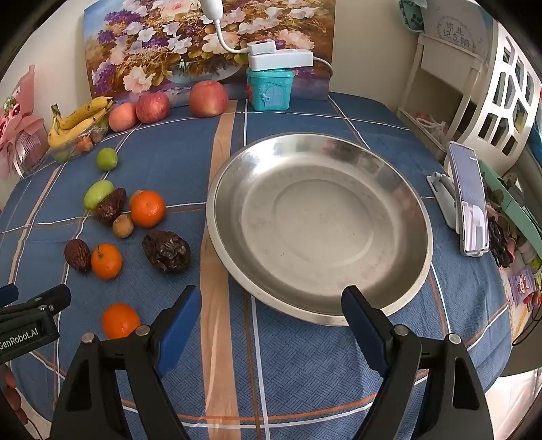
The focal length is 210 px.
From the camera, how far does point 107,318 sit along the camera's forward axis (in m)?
0.12

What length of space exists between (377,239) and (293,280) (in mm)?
105

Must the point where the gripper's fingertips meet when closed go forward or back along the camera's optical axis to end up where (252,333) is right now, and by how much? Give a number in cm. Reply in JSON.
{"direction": "forward", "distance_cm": 2.3}

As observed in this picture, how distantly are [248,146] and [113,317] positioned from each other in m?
0.23

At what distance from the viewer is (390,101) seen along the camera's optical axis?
0.45 metres

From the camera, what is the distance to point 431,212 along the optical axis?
23.2 cm

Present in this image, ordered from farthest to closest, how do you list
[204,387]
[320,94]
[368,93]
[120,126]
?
[368,93] > [320,94] > [120,126] > [204,387]

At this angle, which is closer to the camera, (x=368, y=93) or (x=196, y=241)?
(x=196, y=241)

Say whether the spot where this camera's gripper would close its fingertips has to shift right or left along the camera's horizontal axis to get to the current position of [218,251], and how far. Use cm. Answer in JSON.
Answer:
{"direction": "left", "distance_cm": 4.1}

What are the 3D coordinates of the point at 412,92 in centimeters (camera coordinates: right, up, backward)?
(41.2, 40.4, -39.1)

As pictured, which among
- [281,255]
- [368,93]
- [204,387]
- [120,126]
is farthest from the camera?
[368,93]

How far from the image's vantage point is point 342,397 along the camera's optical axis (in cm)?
12.0

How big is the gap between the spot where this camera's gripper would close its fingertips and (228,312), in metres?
0.06

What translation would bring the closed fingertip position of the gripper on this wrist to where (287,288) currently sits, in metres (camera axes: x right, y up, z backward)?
(0.014, -0.011, -0.042)

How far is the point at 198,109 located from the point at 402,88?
56.4cm

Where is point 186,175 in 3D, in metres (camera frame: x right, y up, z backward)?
(-0.108, 0.074, -0.245)

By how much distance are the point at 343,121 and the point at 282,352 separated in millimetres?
397

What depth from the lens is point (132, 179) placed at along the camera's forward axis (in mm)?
244

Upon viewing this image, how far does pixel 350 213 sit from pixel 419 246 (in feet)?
0.29

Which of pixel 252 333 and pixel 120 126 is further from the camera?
pixel 120 126

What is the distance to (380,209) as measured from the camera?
0.23 metres

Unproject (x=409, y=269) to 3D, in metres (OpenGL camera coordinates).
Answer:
(0.133, -0.036, -0.165)

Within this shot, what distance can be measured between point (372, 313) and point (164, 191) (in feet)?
0.82

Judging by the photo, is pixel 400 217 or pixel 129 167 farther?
pixel 129 167

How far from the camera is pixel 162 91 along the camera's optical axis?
1.129 ft

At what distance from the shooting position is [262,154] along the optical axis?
240mm

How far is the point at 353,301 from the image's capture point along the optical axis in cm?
9.3
